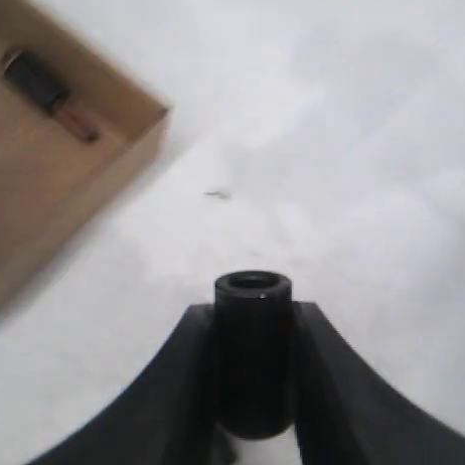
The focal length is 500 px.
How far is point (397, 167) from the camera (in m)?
0.426
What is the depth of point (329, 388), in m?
0.080
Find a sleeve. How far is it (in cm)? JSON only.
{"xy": [253, 369], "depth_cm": 10.6}
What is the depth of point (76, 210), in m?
0.312
